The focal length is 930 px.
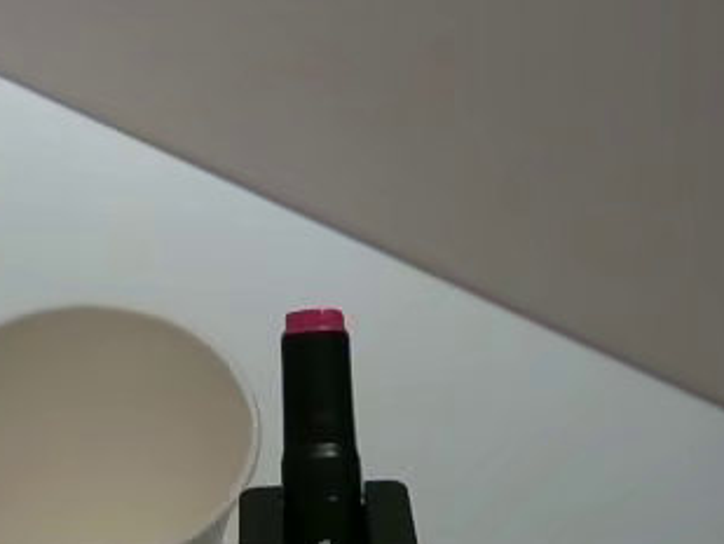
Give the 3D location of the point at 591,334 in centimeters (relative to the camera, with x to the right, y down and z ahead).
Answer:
(11.0, 3.0, 45.6)

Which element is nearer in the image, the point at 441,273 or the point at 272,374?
the point at 272,374

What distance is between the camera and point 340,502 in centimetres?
16.7

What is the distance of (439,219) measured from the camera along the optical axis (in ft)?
1.52

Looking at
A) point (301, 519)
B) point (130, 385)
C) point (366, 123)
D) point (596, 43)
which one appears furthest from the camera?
point (366, 123)

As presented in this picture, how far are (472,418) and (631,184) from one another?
12.3cm

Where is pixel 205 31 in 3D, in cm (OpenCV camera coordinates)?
(-8.1, -12.4, 46.6)

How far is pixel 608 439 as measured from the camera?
0.42 m

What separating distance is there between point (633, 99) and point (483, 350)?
0.448 feet

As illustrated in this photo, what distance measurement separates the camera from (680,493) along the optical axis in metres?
0.41

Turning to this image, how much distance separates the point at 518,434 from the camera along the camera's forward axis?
0.41 m

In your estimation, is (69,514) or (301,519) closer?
(301,519)

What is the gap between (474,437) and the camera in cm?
40.6

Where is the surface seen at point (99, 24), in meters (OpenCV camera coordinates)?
(-0.145, -0.137, 0.496)

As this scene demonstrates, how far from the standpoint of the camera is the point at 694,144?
382 mm

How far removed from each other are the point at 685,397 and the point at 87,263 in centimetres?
29.0

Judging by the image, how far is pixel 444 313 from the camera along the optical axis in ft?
1.52

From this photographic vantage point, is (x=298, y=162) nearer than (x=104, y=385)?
No

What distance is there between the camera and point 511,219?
17.42 inches

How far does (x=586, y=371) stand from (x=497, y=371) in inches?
1.77

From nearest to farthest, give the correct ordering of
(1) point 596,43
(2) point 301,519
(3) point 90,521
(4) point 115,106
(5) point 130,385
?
(2) point 301,519 < (5) point 130,385 < (3) point 90,521 < (1) point 596,43 < (4) point 115,106

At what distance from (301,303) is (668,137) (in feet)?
0.60

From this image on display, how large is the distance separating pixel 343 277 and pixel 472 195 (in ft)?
0.25
